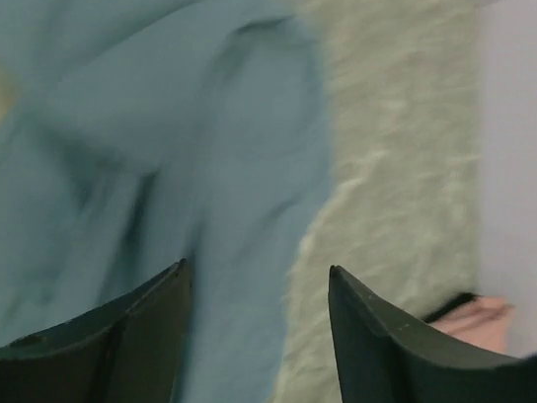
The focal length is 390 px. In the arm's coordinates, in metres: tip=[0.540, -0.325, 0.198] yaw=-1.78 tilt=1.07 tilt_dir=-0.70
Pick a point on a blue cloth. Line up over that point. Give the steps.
Blue cloth: pixel (162, 139)
Where the gripper would land: (120, 251)
Offset right in the image ≈ 0.027 m
Offset up in the image ≈ 0.081 m
Image right, in the arm's axes = (cos(yaw), sin(yaw)) = (cos(-1.78), sin(-1.78)) = (-0.208, -0.978)
Image up, in the arm's axes = (-sin(yaw), cos(yaw)) = (0.978, -0.208)
Move = offset right * image right + offset up * image up = 0.027 * (-0.208, -0.978) + 0.081 * (0.978, -0.208) = (0.074, -0.043) m
Goal = tip + move = (0.540, -0.325) + (0.074, -0.043) = (0.614, -0.368) m
Length of the move = sqrt(0.074^2 + (-0.043)^2) = 0.086 m
Lined up before the move (within 0.02 m)? 0.086 >= 0.02, so no
